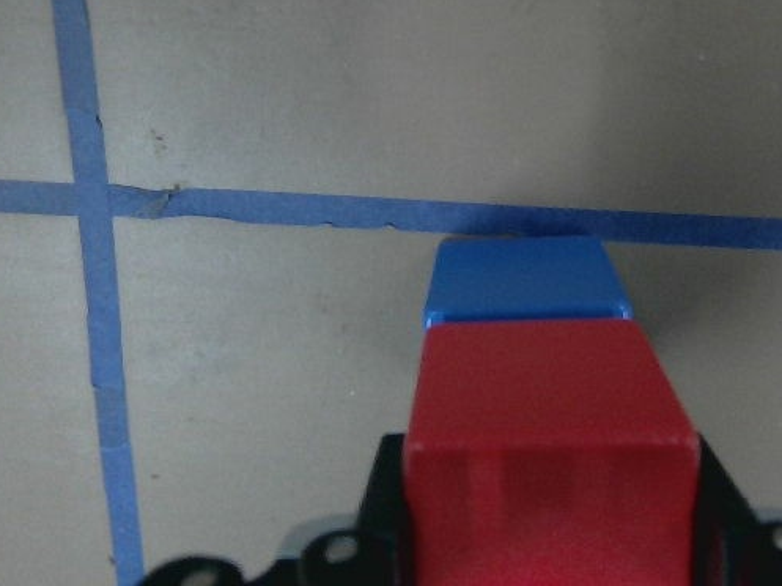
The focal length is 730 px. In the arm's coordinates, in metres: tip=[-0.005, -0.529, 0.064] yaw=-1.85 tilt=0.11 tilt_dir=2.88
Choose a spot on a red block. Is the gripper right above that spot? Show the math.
Red block: pixel (551, 456)
Where the gripper would land: (540, 471)
Gap right in the image ~ 0.000 m
Gap up in the image ~ 0.023 m
Image right, in the arm's axes = (cos(yaw), sin(yaw)) = (cos(-1.85), sin(-1.85)) = (-0.276, -0.961)
Image up, in the arm's axes = (-sin(yaw), cos(yaw)) = (0.961, -0.276)
Move = gap right * image right + gap up * image up = 0.000 * (-0.276, -0.961) + 0.023 * (0.961, -0.276) = (0.022, -0.006) m
Target = tip + move = (-0.005, -0.529) + (0.022, -0.006) = (0.017, -0.535) m
Distance to move = sqrt(0.022**2 + (-0.006)**2) = 0.023 m
Lined up (within 0.02 m)? 0.023 >= 0.02, so no
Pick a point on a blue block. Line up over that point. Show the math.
Blue block: pixel (543, 278)
Where the gripper would land: (540, 471)
Gap right in the image ~ 0.003 m
Gap up in the image ~ 0.032 m
Image right, in the arm's axes = (cos(yaw), sin(yaw)) = (cos(-1.85), sin(-1.85)) = (-0.276, -0.961)
Image up, in the arm's axes = (-sin(yaw), cos(yaw)) = (0.961, -0.276)
Move = gap right * image right + gap up * image up = 0.003 * (-0.276, -0.961) + 0.032 * (0.961, -0.276) = (0.030, -0.012) m
Target = tip + move = (-0.005, -0.529) + (0.030, -0.012) = (0.025, -0.541) m
Distance to move = sqrt(0.030**2 + (-0.012)**2) = 0.032 m
Lined up to begin with (within 0.02 m)? 0.032 >= 0.02, so no
